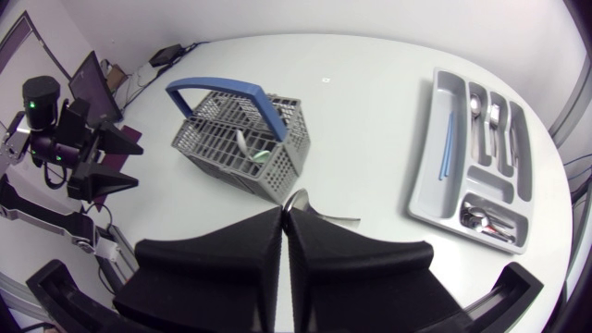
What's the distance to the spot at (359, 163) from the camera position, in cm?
Its depth is about 37.4 centimeters.
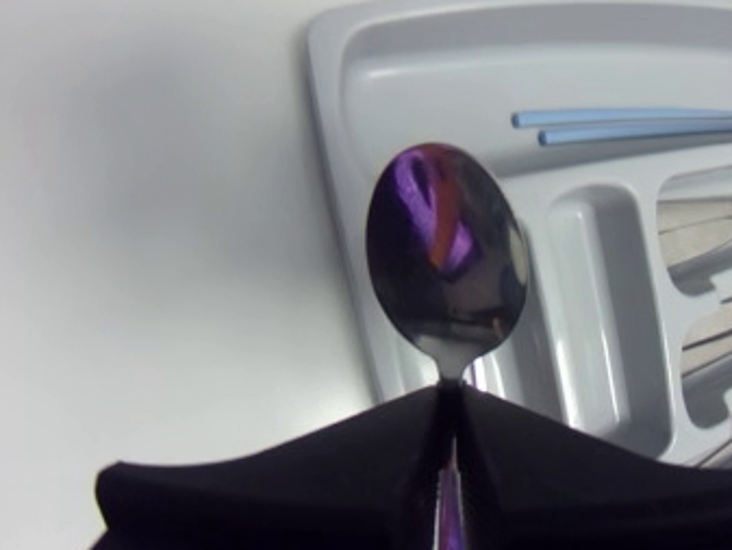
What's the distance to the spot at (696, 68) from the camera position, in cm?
Its depth is about 23.1 centimeters.
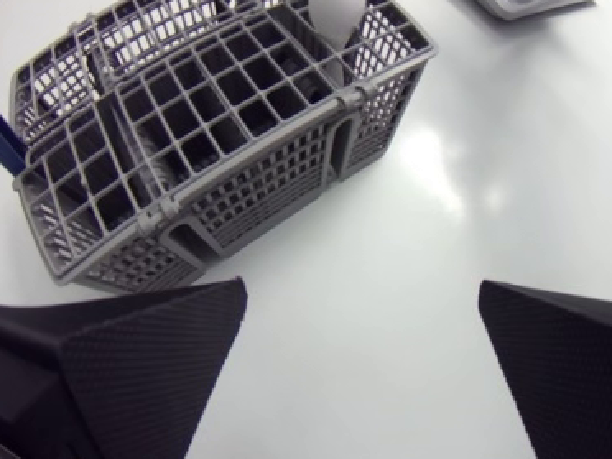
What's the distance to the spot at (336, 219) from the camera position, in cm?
Its depth is about 26.8 centimeters.
